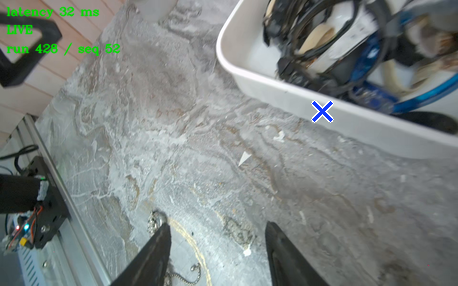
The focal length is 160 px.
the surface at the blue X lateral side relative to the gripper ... Right
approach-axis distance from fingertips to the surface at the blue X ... 7.0 centimetres
